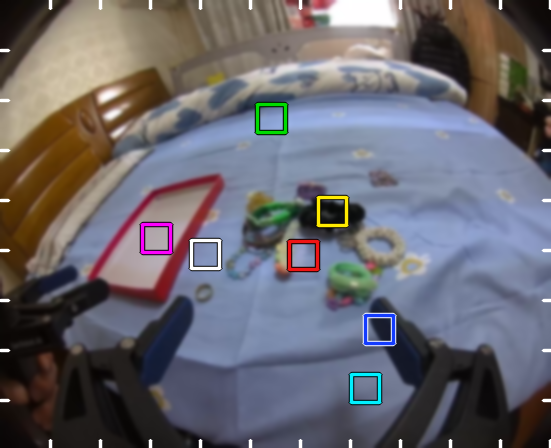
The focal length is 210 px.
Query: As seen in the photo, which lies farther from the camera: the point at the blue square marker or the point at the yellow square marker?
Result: It would be the point at the yellow square marker.
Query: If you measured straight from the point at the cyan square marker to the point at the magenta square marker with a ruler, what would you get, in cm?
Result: I get 39.3 cm.
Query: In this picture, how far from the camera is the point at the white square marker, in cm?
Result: Depth: 29.5 cm.
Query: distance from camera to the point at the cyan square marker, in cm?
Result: 13.2 cm, roughly.
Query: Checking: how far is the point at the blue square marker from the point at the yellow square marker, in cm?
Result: Somewhere around 20.7 cm.
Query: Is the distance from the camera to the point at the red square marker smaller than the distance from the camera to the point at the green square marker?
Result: yes
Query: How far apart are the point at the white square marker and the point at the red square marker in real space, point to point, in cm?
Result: About 14.2 cm, straight-line.
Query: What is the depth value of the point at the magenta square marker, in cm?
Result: 35.2 cm, roughly.
